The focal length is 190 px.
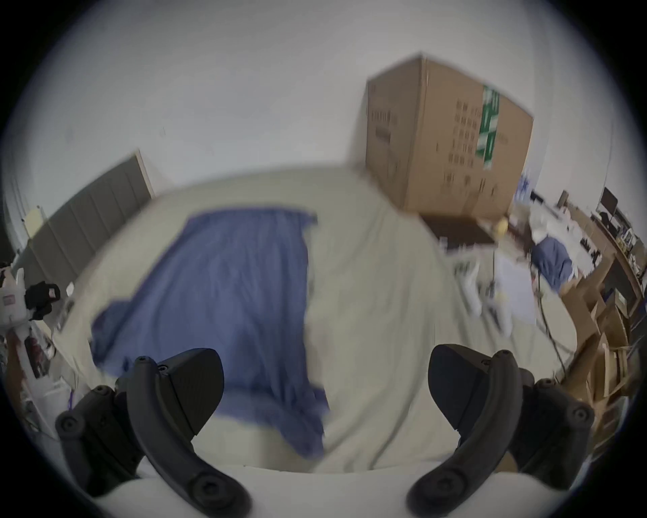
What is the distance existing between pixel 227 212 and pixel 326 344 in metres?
0.544

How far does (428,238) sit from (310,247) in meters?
0.329

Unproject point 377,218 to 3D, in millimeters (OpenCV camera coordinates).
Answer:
(168, -127, 563)

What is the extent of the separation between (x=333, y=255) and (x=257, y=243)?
0.201 meters

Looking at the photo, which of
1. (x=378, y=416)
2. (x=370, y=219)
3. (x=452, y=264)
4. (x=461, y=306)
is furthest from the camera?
(x=370, y=219)

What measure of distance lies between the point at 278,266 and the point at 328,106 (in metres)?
0.908

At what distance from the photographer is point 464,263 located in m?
0.375

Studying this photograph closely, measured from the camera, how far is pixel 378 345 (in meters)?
0.282

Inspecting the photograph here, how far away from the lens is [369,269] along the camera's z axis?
1.327ft

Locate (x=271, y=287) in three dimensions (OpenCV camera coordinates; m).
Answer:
(-0.103, 0.056, 0.374)

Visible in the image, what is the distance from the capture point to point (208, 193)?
2.650 ft

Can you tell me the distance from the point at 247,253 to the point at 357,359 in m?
0.344

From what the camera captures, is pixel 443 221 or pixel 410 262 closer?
pixel 410 262

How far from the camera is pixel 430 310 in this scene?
0.322 metres

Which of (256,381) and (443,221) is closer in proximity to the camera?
(256,381)

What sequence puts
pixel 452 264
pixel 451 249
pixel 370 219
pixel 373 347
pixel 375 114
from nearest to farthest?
pixel 373 347, pixel 452 264, pixel 451 249, pixel 370 219, pixel 375 114

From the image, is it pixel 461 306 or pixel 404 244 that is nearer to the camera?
pixel 461 306

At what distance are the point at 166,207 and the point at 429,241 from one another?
1158 mm

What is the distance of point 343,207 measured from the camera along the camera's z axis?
0.610m

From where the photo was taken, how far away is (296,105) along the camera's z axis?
2.569ft

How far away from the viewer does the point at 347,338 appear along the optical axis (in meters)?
0.294

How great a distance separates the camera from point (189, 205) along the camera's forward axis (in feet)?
2.340

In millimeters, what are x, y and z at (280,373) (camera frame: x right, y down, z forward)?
(-63, 168, 247)
